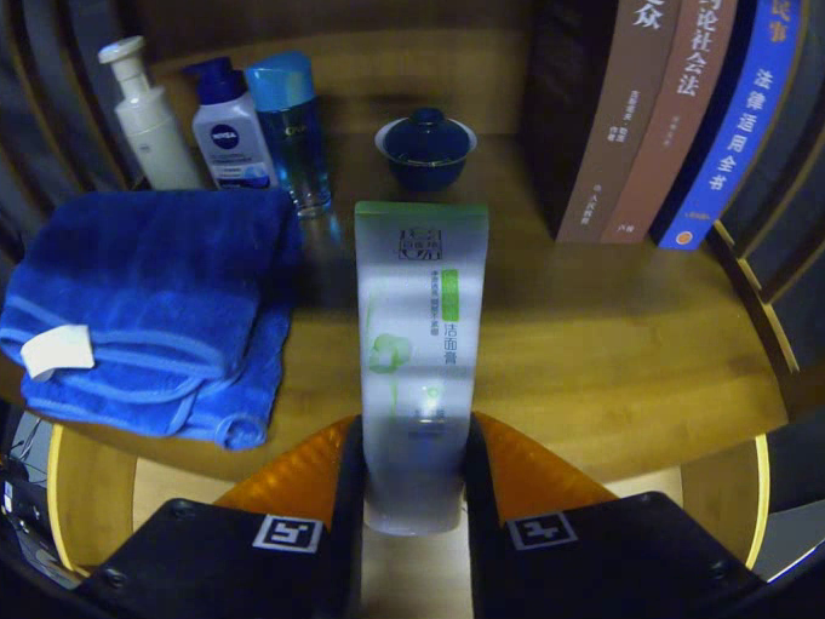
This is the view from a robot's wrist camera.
[request] What width must the gripper clear to close on the white tube at (x=422, y=241), in metres? Round it.
[reply] around 0.03 m
[request] Camera distance of the blue towel at (x=158, y=265), in metres? Round it.
[reply] around 0.18 m
[request] Which lies at a shorter distance from the camera: the dark blue cap at (x=222, y=86) or the white tube at (x=422, y=241)?
[reply] the white tube
